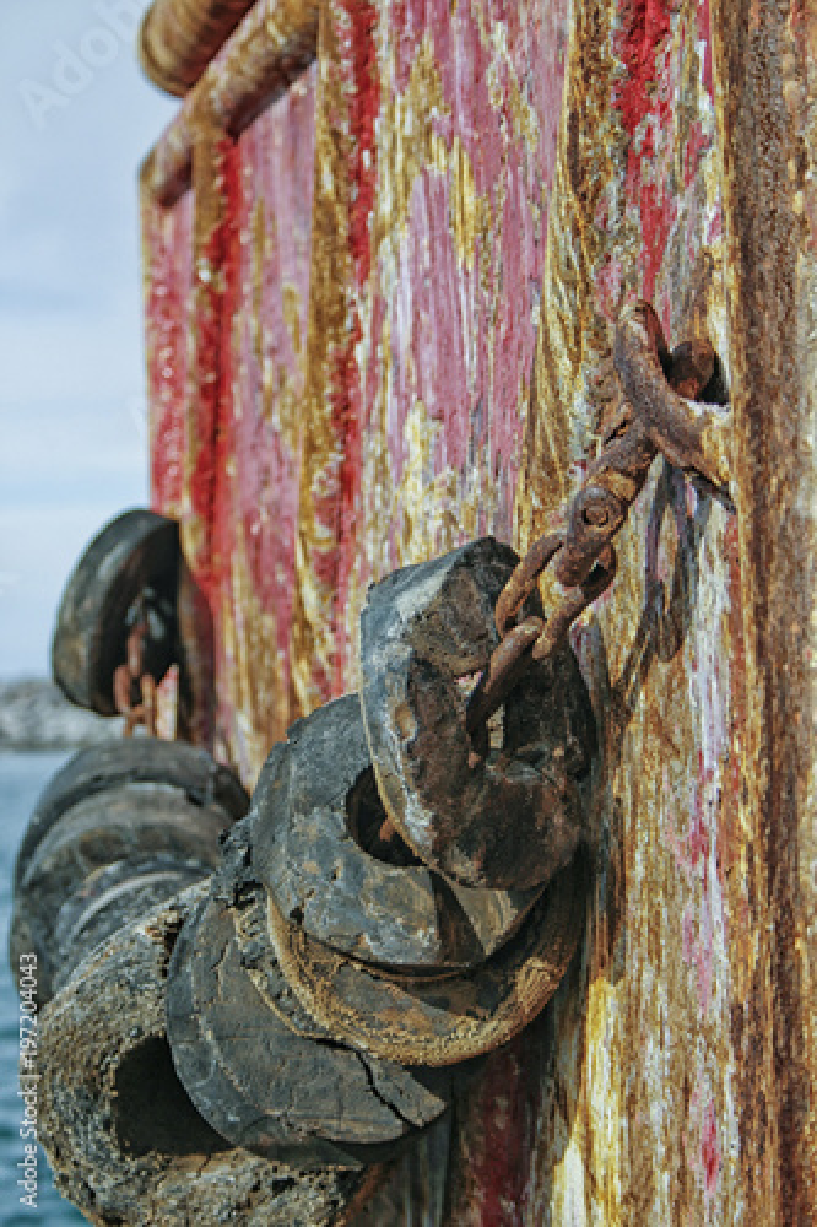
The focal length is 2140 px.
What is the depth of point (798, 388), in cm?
113.5
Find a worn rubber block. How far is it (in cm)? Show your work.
Pixel: (435, 742)
Edge pixels: (418, 565), (523, 889)
Size in pixels = √((523 - 418)² + (889 - 565)²) = 341 px
Actual size ≈ 20.0 cm
Depth = focal length × actual size / size in pixels = 2140 × 20.0 / 341 = 125.5 cm
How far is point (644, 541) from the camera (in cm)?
128.9
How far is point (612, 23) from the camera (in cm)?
126.9
